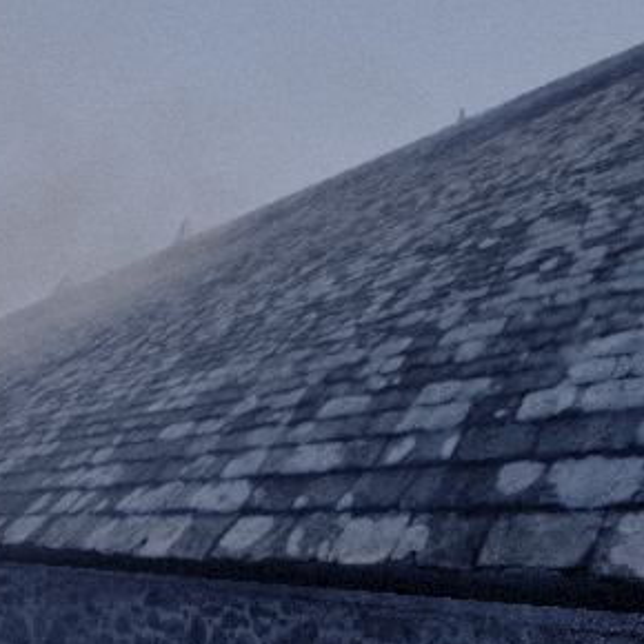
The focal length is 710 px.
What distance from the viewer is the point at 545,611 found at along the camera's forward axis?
3653 millimetres

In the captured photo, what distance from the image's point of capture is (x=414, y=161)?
1284cm

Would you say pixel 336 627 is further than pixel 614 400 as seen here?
Yes

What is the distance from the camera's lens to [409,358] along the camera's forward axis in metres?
6.04

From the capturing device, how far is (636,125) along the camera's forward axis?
7.12 metres

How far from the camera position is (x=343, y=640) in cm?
470

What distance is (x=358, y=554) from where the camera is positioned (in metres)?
4.42

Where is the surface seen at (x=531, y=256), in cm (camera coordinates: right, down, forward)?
(187, -57, 613)

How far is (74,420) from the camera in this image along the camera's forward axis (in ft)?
35.2

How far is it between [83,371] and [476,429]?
9.61m

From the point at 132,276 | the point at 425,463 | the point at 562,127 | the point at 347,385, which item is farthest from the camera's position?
the point at 132,276

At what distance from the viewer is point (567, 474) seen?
3811 mm

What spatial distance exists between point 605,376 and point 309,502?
219 centimetres

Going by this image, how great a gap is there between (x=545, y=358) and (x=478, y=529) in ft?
4.43

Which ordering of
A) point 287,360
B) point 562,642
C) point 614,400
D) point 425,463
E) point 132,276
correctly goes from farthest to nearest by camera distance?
point 132,276, point 287,360, point 425,463, point 614,400, point 562,642

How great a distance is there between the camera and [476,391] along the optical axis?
4995 mm

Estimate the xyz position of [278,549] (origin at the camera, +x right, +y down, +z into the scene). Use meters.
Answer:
(-0.21, 1.37, 5.00)

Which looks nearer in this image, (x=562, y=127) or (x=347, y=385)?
(x=347, y=385)

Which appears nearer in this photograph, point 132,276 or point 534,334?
point 534,334

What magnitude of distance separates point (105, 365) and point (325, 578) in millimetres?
8579

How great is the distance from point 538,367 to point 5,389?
13.8 m

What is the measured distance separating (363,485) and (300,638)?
0.94 metres

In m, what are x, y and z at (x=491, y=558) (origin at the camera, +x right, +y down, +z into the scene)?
(0.86, 1.13, 3.69)
